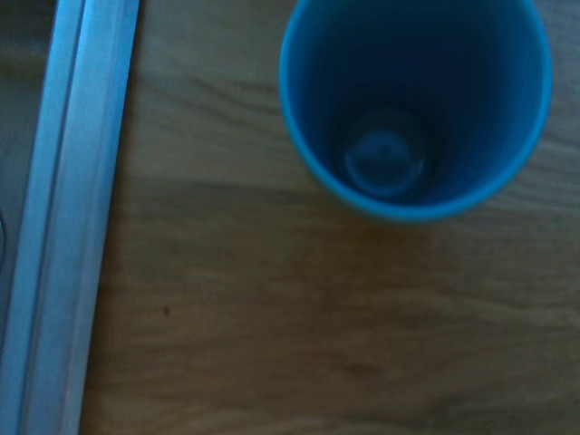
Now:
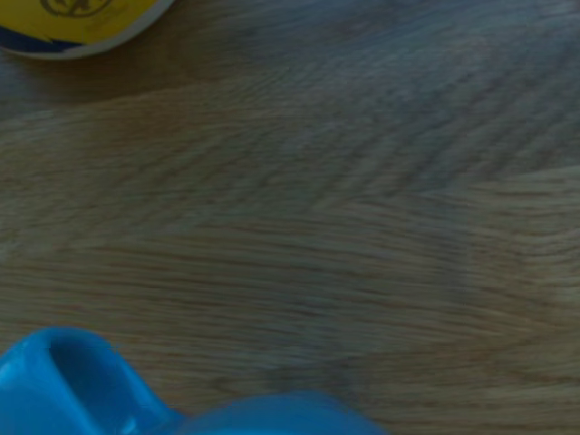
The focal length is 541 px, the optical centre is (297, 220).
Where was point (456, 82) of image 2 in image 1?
out of view
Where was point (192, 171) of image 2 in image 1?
out of view
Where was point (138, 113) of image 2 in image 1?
out of view
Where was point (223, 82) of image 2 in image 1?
out of view
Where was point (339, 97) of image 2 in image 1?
out of view
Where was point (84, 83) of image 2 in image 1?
out of view
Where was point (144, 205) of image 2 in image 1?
out of view
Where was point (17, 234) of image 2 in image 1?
out of view
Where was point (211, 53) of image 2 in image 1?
out of view
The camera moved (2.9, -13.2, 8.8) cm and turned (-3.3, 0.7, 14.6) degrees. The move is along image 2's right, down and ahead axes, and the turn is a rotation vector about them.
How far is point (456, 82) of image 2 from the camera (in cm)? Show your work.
Same point in image 1: out of view, so can't triangulate
Depth by eye ≈ 18.8 cm
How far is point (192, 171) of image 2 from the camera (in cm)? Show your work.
Same point in image 1: out of view, so can't triangulate
Depth by eye ≈ 19.2 cm
